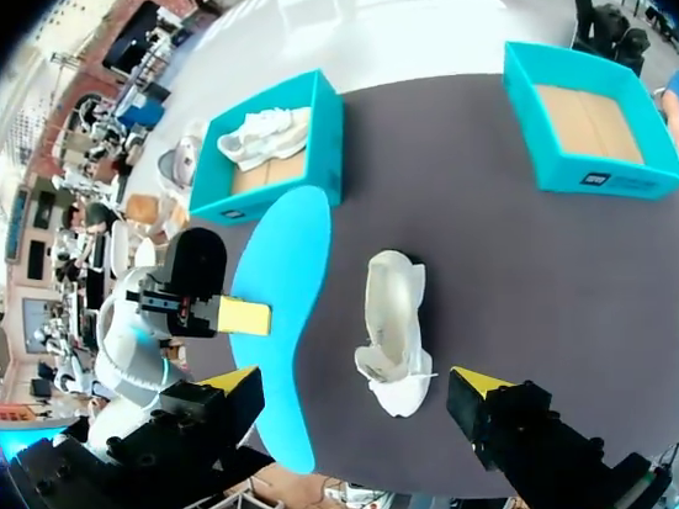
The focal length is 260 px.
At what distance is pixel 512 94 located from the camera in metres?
0.390

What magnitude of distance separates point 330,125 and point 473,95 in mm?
338

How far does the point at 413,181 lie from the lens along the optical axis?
19.20 inches

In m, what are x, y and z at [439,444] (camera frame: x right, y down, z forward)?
(0.190, 0.366, 0.376)

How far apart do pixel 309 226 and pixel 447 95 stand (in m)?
0.528

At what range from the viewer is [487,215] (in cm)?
41.7

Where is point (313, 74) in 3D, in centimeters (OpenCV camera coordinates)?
(-6.5, -40.9, 48.4)

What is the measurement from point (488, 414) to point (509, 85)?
61.8 cm

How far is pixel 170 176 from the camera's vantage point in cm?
129.0

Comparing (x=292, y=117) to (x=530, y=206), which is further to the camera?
(x=292, y=117)

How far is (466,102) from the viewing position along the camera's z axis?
0.462m

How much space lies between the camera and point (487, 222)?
415 millimetres

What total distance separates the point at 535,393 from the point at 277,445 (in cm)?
20.8

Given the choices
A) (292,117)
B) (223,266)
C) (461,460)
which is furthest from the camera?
(292,117)

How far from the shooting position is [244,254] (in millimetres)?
214

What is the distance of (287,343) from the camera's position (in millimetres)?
166

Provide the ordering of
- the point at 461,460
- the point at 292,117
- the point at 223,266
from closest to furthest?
the point at 223,266 < the point at 461,460 < the point at 292,117

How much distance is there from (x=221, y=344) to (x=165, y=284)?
542 millimetres

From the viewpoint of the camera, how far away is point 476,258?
0.416 metres

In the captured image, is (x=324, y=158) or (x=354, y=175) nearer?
(x=324, y=158)

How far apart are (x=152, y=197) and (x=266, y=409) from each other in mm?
2633

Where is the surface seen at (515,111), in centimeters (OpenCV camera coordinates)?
(37.2, -32.4, 40.5)
